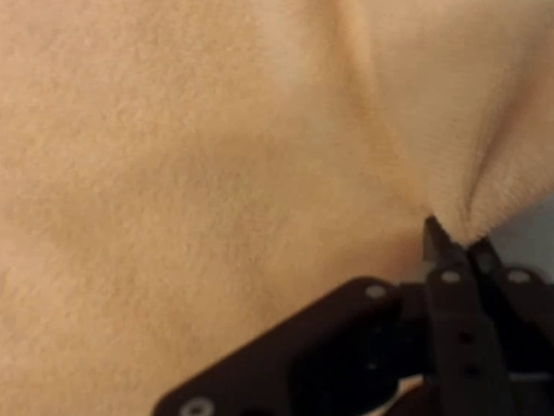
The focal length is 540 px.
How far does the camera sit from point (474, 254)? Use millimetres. 137
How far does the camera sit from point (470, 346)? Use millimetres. 92
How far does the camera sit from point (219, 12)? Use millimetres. 170
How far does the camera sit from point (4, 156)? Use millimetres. 183
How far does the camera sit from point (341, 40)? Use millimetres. 169
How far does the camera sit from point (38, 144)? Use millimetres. 183
